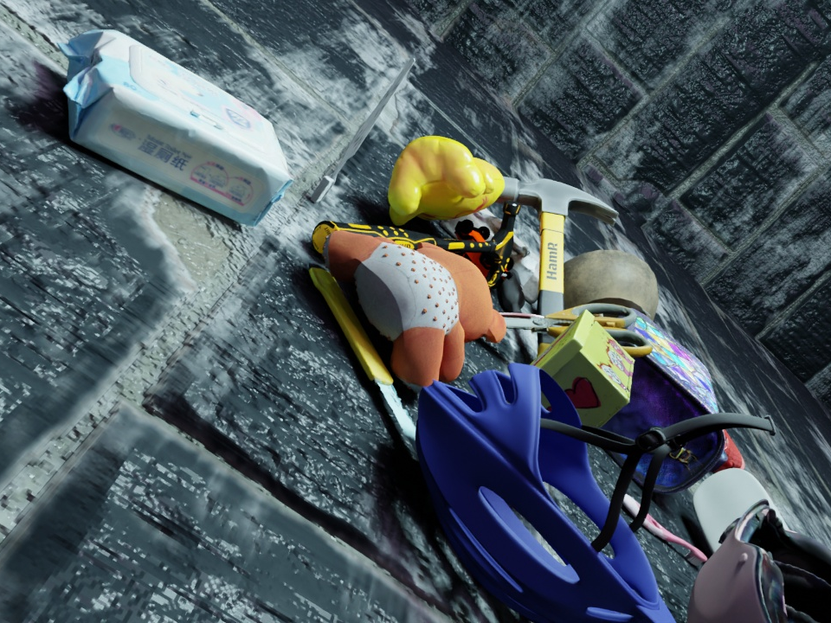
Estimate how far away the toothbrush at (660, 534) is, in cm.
86.8
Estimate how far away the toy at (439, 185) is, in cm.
97.4
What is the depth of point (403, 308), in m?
0.685
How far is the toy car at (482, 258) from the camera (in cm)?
105.2
